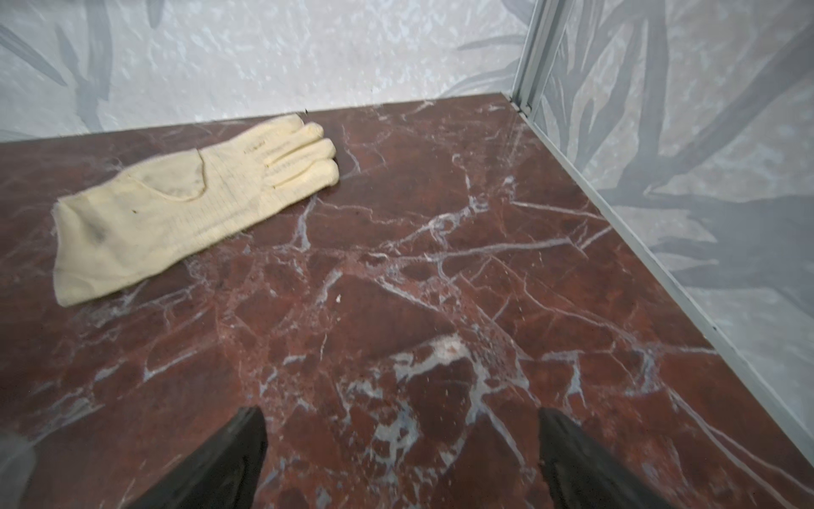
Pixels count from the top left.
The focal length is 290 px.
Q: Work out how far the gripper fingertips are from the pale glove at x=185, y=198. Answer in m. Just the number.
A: 0.289
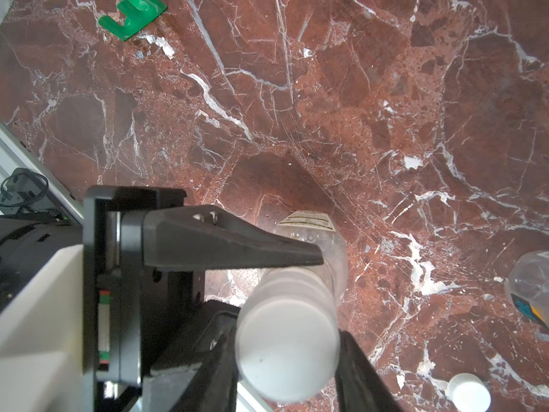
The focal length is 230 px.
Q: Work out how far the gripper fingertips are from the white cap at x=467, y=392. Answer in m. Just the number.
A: 0.308
